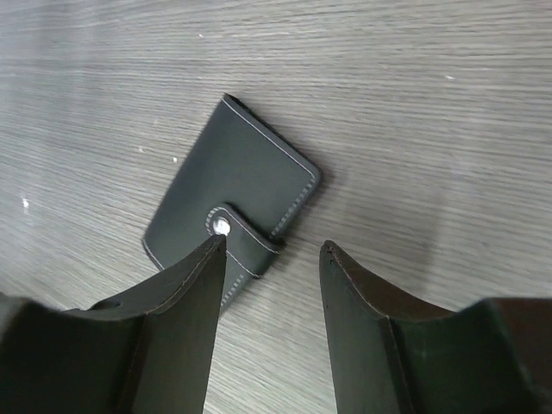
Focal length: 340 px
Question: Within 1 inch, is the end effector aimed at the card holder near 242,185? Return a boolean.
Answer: true

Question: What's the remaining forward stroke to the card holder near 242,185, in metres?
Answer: 0.04 metres

